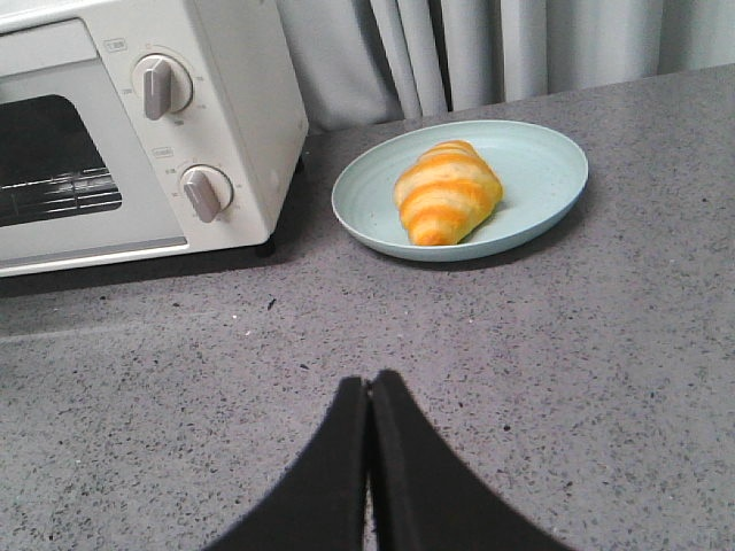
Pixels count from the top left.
Input: how far is the bread from the camera along each axis (x right, y down, z forward)? give three numbers in m.
Output: (0.055, -0.051, 0.405)
